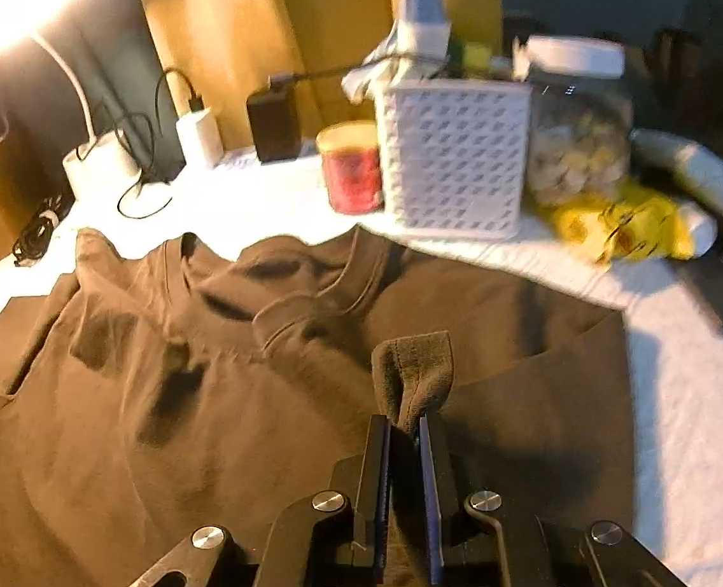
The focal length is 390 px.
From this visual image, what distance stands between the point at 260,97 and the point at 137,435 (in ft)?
0.903

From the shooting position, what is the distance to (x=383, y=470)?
0.272 ft

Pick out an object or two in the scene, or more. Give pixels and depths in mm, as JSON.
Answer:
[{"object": "white tablecloth", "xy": [693, 448], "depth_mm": 132}]

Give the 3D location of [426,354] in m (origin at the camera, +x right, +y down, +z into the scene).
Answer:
(0.024, 0.023, 0.143)

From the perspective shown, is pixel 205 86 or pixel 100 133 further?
pixel 100 133

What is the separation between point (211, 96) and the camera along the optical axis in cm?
33.4

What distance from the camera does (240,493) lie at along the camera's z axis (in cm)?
15.6

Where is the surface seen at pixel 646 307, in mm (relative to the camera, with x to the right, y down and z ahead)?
(178, 6, 200)

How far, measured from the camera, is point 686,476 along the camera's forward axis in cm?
12.3

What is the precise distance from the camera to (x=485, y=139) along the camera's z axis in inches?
8.46

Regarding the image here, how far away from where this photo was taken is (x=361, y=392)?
0.166m

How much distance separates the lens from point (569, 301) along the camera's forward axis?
20.4 cm

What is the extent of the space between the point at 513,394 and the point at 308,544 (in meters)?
0.131

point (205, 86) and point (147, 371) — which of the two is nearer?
point (147, 371)

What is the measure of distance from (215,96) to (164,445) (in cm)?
31.8

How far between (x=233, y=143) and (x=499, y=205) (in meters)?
0.277

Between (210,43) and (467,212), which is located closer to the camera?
(467,212)

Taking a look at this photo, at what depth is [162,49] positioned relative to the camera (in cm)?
29.7
